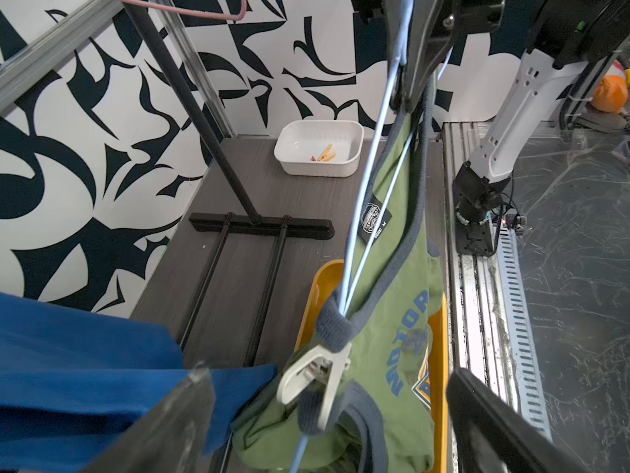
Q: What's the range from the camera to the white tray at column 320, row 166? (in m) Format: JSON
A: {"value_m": 0.732}
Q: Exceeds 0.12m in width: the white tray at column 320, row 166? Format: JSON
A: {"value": true}
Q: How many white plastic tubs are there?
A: There is one white plastic tub.
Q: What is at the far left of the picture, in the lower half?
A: It is a piece of blue cloth.
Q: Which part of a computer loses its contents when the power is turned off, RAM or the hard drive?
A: RAM
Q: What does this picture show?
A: A green garment with dark trim hangs on a pale blue line with a white clip, above a yellow container and near a blue cloth, a robot arm and a wall with a black and white pattern.
